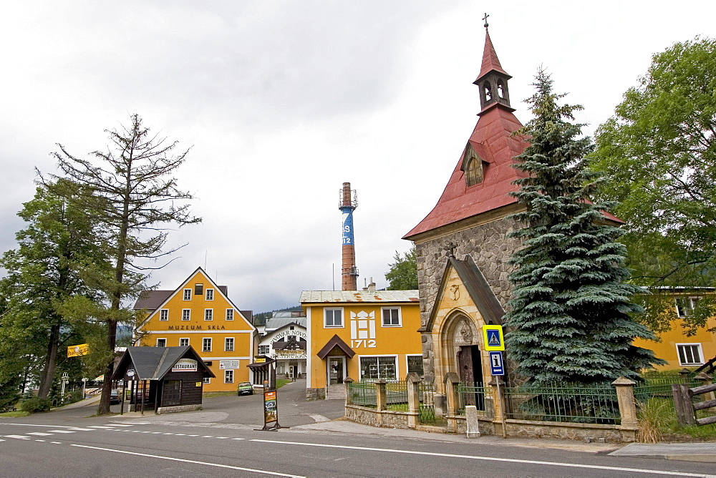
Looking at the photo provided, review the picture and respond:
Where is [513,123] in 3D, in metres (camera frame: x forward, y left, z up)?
(18.20, -6.01, 4.48)

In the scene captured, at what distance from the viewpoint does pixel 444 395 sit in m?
14.0

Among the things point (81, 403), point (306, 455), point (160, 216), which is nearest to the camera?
point (306, 455)

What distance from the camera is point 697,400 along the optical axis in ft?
35.4

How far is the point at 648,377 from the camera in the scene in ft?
43.4

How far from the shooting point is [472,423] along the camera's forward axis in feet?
37.0

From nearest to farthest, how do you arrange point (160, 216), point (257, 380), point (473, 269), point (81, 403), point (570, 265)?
point (570, 265) < point (473, 269) < point (160, 216) < point (81, 403) < point (257, 380)

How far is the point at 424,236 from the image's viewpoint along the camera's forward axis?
17.6 metres

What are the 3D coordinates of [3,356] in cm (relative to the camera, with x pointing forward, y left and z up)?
(2894, 2181, -726)

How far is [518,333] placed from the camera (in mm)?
12039

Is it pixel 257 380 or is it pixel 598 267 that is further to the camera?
pixel 257 380

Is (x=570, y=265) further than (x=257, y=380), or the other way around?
(x=257, y=380)

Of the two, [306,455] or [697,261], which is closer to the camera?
[306,455]

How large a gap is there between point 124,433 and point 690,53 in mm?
22637

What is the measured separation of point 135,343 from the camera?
28.0 meters

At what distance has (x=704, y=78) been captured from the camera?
15.3 meters

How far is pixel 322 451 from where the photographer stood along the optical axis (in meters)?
9.66

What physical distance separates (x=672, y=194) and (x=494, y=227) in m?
6.11

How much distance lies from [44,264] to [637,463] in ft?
109

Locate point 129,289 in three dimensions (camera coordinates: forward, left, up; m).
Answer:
(25.47, 12.36, -2.74)

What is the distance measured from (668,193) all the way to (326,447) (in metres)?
13.5

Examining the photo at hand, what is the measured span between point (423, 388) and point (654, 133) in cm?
1146

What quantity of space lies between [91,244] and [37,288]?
158 inches
